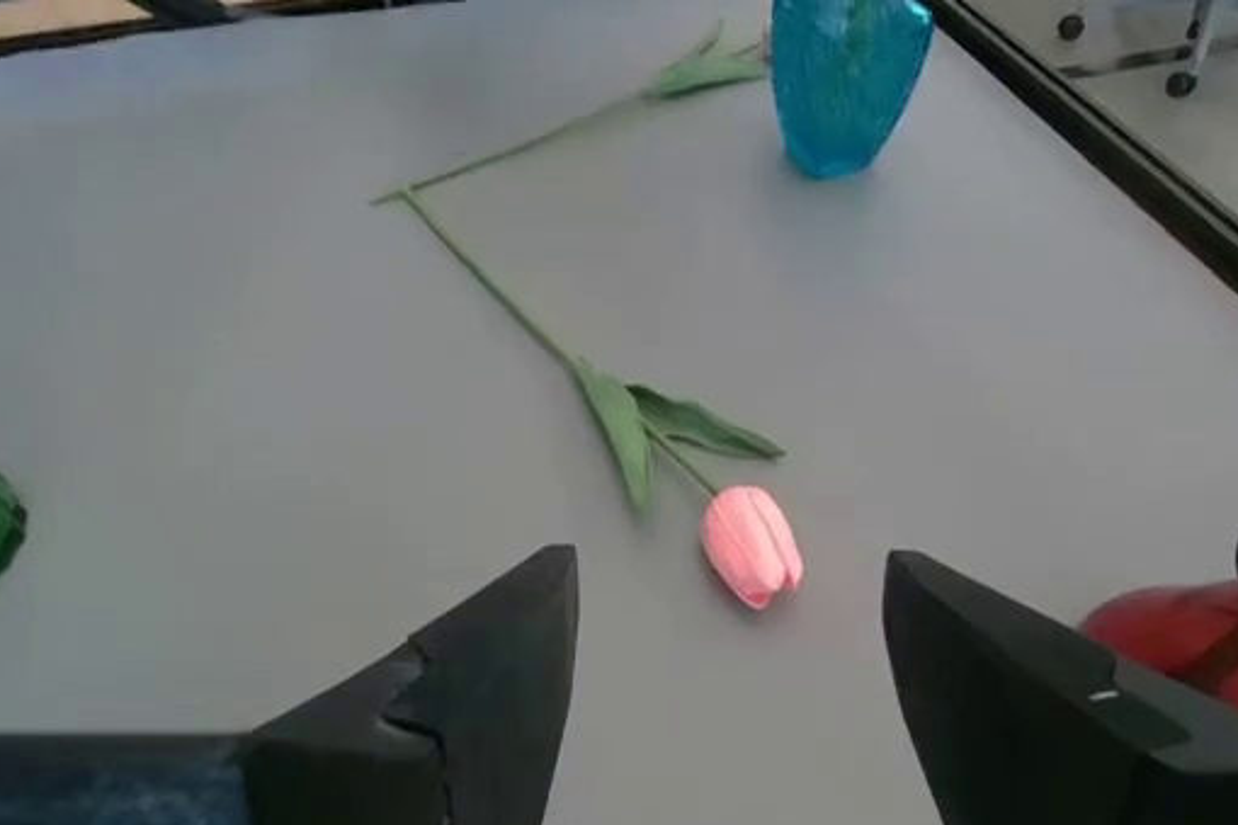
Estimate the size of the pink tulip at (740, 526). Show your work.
True span ≈ 4.5 cm
Edge pixels: (719, 492), (779, 590)
Span in pixels = √((779 - 719)² + (590 - 492)²) = 115 px
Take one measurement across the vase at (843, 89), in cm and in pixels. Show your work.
True span ≈ 7.7 cm
Edge pixels: (773, 89), (911, 89)
Span in pixels = 911 - 773 = 138 px
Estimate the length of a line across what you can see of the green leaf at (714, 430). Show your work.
True span ≈ 7.1 cm
Edge pixels: (636, 403), (783, 455)
Span in pixels = √((783 - 636)² + (455 - 403)²) = 156 px
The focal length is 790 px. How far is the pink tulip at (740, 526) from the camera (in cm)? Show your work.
Depth = focal length × true span / span in pixels = 790 × 4.5 / 115 = 30.9 cm
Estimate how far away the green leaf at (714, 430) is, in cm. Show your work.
Depth = focal length × true span / span in pixels = 790 × 7.1 / 156 = 36.0 cm
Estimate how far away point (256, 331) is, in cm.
40.1
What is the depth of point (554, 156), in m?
0.489
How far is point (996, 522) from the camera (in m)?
0.328
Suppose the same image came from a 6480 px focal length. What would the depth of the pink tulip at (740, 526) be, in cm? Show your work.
Depth = focal length × true span / span in pixels = 6480 × 4.5 / 115 = 253.6 cm
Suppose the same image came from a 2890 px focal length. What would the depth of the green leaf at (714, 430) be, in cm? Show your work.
Depth = focal length × true span / span in pixels = 2890 × 7.1 / 156 = 131.5 cm
